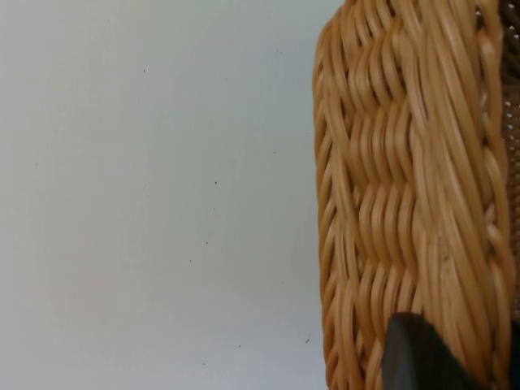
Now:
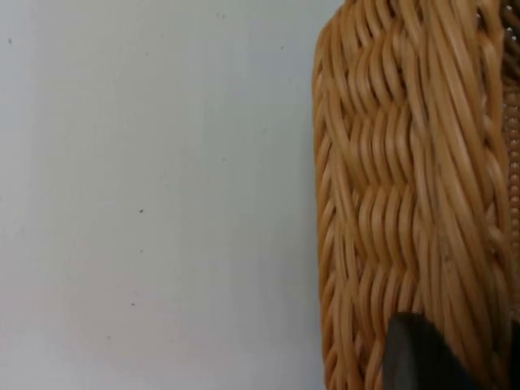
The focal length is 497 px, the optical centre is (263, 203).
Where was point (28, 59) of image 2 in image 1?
[147, 81]
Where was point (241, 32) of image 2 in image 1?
[290, 60]
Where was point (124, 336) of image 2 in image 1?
[201, 263]
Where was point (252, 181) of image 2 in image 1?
[294, 166]
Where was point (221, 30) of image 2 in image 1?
[275, 59]
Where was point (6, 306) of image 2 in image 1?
[130, 233]
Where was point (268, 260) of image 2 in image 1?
[305, 224]
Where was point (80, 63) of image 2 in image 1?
[179, 83]
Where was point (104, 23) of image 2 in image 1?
[195, 57]
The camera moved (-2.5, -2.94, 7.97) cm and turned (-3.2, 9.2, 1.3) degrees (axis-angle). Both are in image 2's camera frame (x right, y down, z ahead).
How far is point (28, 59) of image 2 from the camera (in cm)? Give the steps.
Match in image 1: (147, 81)
Lens distortion: small
Corrected for the turn = (147, 81) rotated by (3.2, -9.2, -1.3) degrees = (53, 47)
Disparity in x = 53 - 28 = 25 px
Pixels from centre = 53 - 263 = -210 px
Depth = (focal length · move right - pixels from centre · move ahead) / disparity = (497 · (-2.5) - (-210) · 7.97) / 25 = (-1242.5 - (-1673.7)) / 25 = 431.2 / 25 = 17.2 cm
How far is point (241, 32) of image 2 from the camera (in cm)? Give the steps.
Match in image 1: (290, 60)
Lens distortion: small
Corrected for the turn = (290, 60) rotated by (3.2, -9.2, -1.3) degrees = (206, 29)
Disparity in x = 206 - 241 = -35 px
Pixels from centre = 206 - 263 = -57 px
Depth = (focal length · move right - pixels from centre · move ahead) / disparity = (497 · (-2.5) - (-57) · 7.97) / (-35) = (-1242.5 - (-454.29)) / (-35) = -788.21 / (-35) = 22.5 cm
